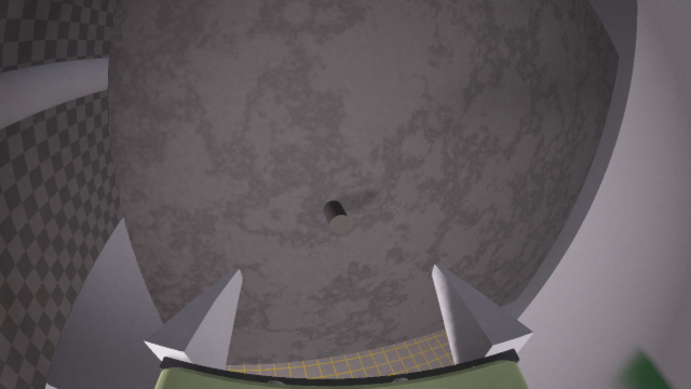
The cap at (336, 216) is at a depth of 22 cm.
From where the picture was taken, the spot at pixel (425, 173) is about 26 cm away.
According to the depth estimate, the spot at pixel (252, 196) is 21 cm from the camera.
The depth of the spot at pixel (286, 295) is 28 cm.
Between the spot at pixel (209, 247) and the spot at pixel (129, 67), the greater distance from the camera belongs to the spot at pixel (209, 247).
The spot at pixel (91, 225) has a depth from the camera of 40 cm.
